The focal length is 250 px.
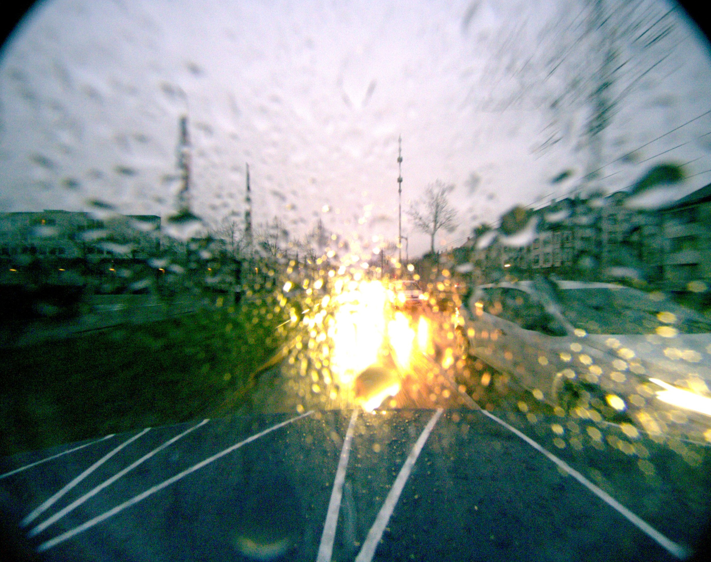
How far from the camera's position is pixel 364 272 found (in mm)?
16298

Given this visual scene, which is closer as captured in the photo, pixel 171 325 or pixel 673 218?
pixel 171 325

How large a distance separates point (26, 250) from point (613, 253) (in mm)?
97790

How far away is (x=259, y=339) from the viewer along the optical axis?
6.55 meters

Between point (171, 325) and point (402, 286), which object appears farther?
point (402, 286)

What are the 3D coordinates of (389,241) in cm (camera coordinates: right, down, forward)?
(579, -763, 4489)

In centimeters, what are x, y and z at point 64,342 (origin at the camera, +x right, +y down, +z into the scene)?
(-743, 149, 635)

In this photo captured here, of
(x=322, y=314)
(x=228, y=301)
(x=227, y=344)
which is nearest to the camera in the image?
(x=227, y=344)

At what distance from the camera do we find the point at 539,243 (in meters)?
51.3

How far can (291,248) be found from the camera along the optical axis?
38.2 metres

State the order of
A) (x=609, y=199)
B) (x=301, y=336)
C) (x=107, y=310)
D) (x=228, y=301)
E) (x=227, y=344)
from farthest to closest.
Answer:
(x=609, y=199) → (x=228, y=301) → (x=107, y=310) → (x=301, y=336) → (x=227, y=344)

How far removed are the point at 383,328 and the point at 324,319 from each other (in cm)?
346

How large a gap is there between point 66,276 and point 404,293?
68434 mm

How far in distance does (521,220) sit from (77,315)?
229ft

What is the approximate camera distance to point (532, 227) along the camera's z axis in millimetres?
53696

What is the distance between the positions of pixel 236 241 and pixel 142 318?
110 feet

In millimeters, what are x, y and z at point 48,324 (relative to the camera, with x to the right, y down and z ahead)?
(-11692, 1540, 9470)

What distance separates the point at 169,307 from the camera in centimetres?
1555

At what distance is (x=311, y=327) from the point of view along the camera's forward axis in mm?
8683

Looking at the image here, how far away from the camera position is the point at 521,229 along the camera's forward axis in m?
56.9

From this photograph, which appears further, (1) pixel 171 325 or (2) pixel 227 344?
(1) pixel 171 325

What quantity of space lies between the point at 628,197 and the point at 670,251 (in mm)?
22338

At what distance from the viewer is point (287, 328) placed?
8289mm
